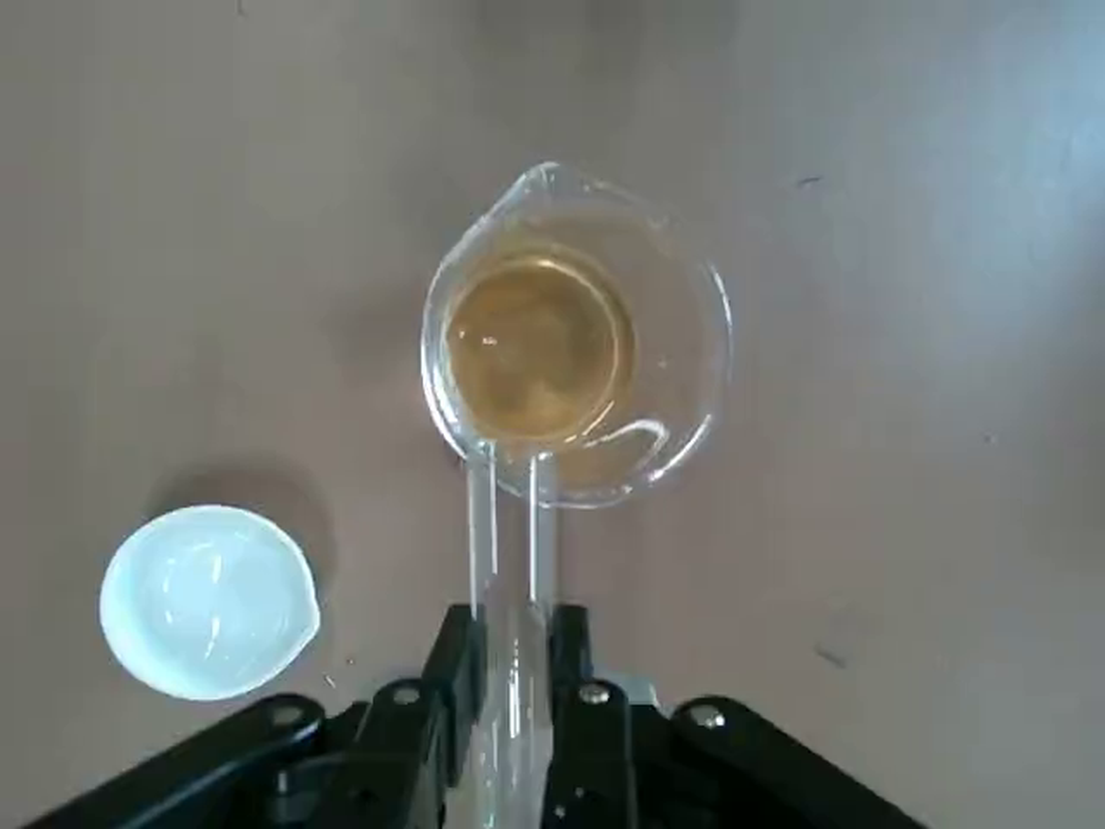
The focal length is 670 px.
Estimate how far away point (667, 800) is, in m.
0.099
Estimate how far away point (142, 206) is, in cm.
22.7
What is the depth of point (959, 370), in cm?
29.9
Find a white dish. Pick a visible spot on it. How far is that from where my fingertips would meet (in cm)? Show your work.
Where the fingertips would meet: pixel (520, 641), depth ≈ 15.6 cm
White dish: pixel (208, 600), depth ≈ 22.5 cm
Forward = object depth - fingertip depth = 22.5 - 15.6 = 6.9 cm
Right of the fingertips ≈ -10.9 cm
Down from the fingertips ≈ 0.9 cm
Straight-line distance = sqrt(forward^2 + right^2 + down^2) = sqrt(6.9^2 + (-10.9)^2 + 0.9^2) = 12.9 cm
